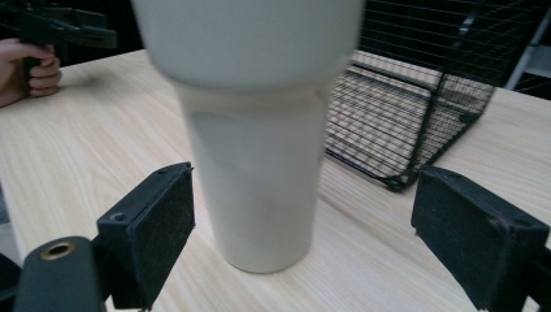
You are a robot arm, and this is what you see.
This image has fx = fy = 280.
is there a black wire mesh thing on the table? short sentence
Yes, there's a black wire mesh basket or rack on the table.
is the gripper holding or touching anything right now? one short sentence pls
No, the jaws are open and not holding anything.
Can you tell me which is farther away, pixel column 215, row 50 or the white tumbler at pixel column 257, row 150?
the white tumbler at pixel column 257, row 150
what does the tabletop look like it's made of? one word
Wood
